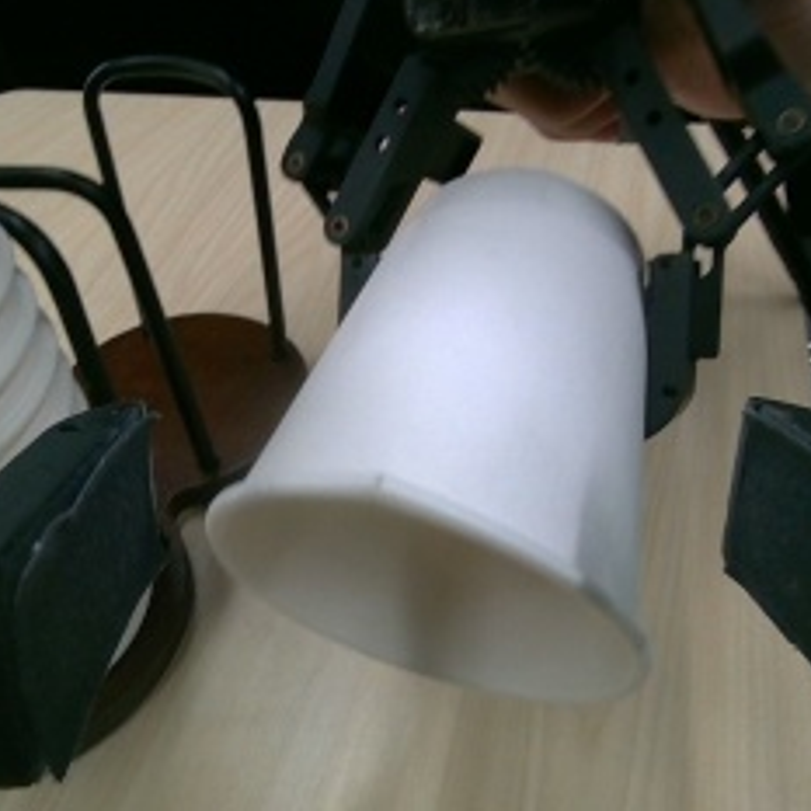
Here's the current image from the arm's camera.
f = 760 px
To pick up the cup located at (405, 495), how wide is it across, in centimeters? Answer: 6.5
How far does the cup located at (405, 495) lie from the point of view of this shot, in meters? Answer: 0.103
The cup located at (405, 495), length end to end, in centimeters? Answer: 10.2
